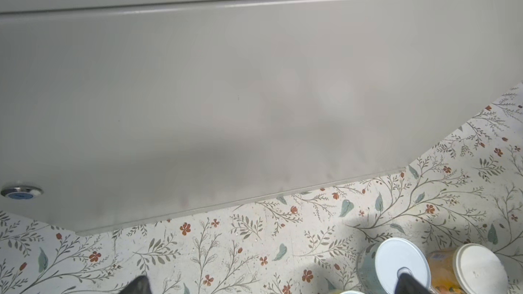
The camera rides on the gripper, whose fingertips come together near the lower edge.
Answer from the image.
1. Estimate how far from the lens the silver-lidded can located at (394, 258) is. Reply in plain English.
Close to 33.2 centimetres.
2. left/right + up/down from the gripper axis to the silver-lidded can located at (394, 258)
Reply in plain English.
Move 16.8 centimetres right and 18.6 centimetres down.
